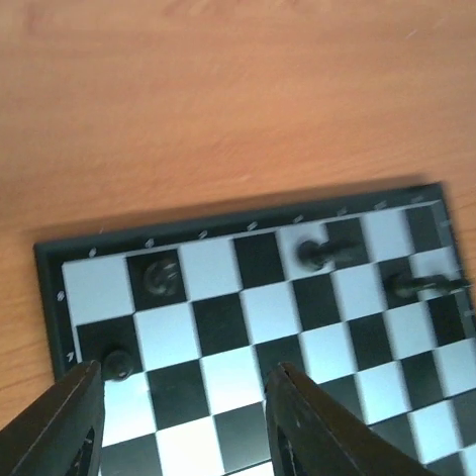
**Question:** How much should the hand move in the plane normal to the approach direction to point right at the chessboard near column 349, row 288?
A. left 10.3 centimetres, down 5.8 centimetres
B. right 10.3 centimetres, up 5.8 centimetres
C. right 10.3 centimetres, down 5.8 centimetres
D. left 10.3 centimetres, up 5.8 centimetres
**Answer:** C. right 10.3 centimetres, down 5.8 centimetres

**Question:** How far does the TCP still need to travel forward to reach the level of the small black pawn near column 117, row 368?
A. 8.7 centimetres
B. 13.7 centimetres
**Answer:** A. 8.7 centimetres

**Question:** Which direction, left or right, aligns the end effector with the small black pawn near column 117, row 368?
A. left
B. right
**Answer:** A. left

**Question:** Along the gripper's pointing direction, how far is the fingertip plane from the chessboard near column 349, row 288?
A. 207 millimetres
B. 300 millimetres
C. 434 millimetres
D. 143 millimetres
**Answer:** D. 143 millimetres

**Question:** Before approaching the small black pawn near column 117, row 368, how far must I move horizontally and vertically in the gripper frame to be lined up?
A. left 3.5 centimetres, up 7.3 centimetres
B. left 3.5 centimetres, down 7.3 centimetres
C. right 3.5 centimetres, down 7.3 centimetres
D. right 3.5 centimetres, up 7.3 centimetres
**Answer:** B. left 3.5 centimetres, down 7.3 centimetres

